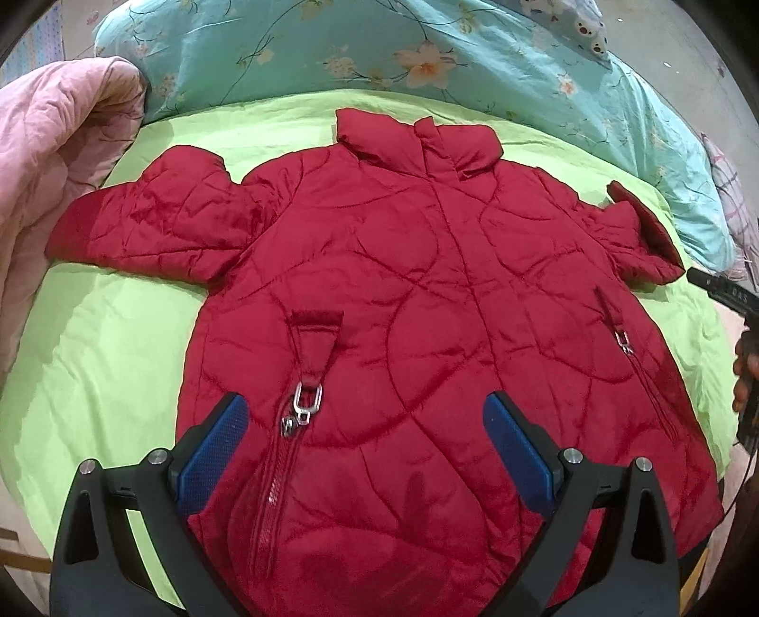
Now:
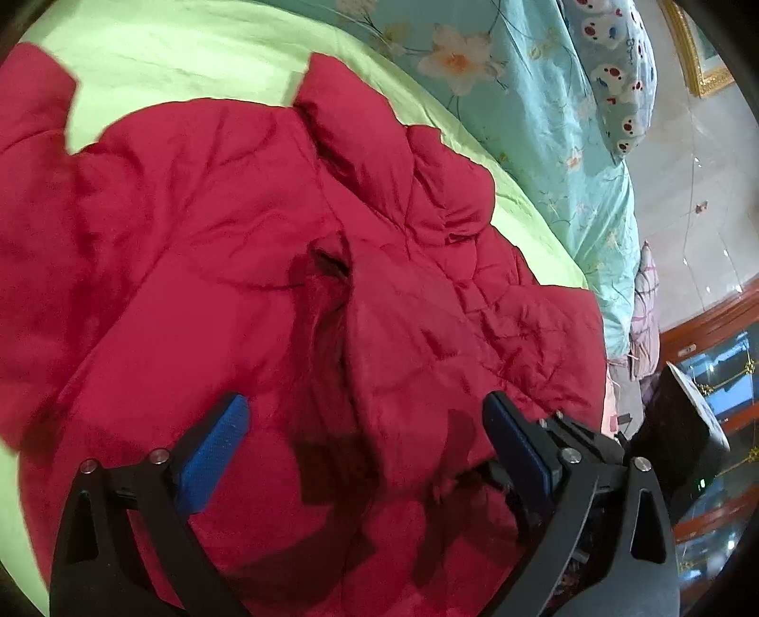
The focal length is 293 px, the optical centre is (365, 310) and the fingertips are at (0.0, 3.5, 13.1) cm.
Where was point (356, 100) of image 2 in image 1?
[367, 123]
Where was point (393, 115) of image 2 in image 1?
[396, 121]
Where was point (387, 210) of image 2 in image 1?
[410, 171]
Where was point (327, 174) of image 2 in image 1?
[366, 165]
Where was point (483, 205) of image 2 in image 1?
[480, 147]
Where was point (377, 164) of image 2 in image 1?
[390, 149]
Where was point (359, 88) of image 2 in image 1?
[366, 117]
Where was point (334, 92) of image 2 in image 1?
[353, 125]
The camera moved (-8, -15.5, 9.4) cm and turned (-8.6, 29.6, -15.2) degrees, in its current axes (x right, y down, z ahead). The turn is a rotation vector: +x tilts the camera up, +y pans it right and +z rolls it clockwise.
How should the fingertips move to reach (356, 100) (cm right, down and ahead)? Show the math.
Same point in image 1: (367, 123)
Lens distortion: too large to triangulate
Depth by eye ≈ 19.5 cm
Right of the camera ≈ -0.8 cm
Down from the camera ≈ -17.2 cm
Offset = (right, down, depth) - fingertips = (-0.8, -17.2, 19.5) - (0.0, 3.5, 13.1) = (-0.8, -20.7, 6.4) cm
Would closing now pinch that exact spot? no
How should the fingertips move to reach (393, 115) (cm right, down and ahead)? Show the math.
Same point in image 1: (396, 121)
Lens distortion: too large to triangulate
Depth by eye ≈ 22.8 cm
Right of the camera ≈ 2.5 cm
Down from the camera ≈ -18.2 cm
Offset = (right, down, depth) - fingertips = (2.5, -18.2, 22.8) - (0.0, 3.5, 13.1) = (2.5, -21.7, 9.7) cm
Would closing now pinch that exact spot? no
